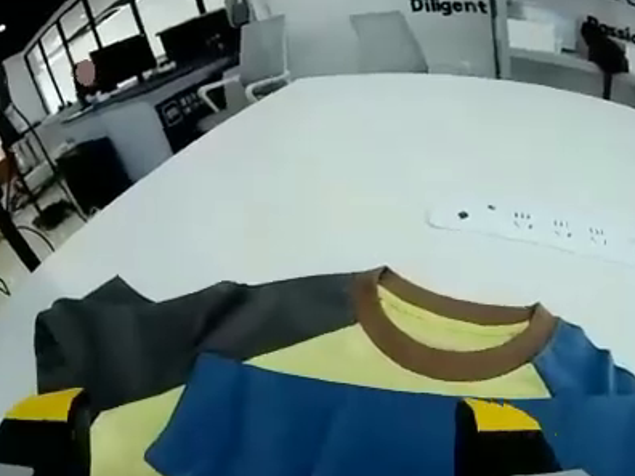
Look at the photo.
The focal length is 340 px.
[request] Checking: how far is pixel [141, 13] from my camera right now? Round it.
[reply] I'd say 282 cm.
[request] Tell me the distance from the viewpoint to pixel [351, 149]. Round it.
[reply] 42 cm, roughly.
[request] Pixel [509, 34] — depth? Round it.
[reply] I'd say 127 cm.
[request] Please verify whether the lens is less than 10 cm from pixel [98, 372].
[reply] No
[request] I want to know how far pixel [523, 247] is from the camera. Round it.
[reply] The depth is 24 cm.
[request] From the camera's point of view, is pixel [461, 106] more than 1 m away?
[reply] No
